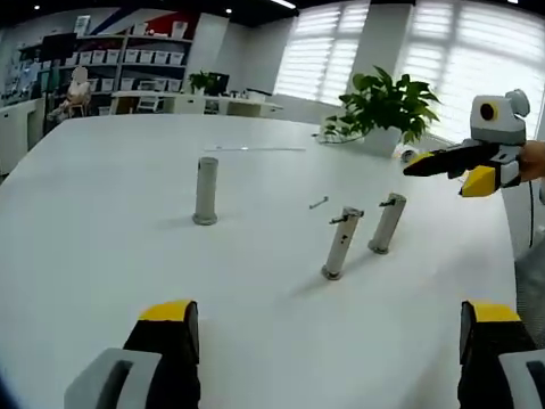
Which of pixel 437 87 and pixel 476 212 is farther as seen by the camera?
pixel 437 87

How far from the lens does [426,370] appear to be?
10.8cm

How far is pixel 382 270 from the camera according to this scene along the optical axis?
0.21 m

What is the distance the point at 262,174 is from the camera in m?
0.41

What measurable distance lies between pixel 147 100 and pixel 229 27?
2534 mm

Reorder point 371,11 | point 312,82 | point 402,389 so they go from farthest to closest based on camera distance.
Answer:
point 312,82, point 371,11, point 402,389

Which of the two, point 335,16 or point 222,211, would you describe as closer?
point 222,211

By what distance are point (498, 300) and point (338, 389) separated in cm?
22.2

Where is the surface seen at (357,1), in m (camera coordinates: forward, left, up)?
(2.452, -1.052, 3.008)

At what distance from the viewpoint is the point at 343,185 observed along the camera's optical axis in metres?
0.43

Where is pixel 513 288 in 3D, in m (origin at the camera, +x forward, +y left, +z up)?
(0.177, -0.301, -0.117)

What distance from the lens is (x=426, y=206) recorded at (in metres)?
0.41

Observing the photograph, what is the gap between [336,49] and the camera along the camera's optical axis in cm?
290.4

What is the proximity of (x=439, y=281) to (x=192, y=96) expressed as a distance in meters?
3.07

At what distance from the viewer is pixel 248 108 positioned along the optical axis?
11.516 ft

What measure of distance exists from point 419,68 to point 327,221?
8.912ft

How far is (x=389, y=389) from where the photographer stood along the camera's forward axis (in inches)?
3.94

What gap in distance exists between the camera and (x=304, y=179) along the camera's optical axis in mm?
426

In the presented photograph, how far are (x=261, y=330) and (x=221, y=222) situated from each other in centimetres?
13.5

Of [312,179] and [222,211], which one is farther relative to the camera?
[312,179]

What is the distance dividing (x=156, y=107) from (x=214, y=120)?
3.88 m

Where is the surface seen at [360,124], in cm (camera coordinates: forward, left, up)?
(82.3, -31.9, 30.1)

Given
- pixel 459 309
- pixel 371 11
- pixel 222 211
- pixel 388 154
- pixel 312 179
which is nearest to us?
pixel 459 309
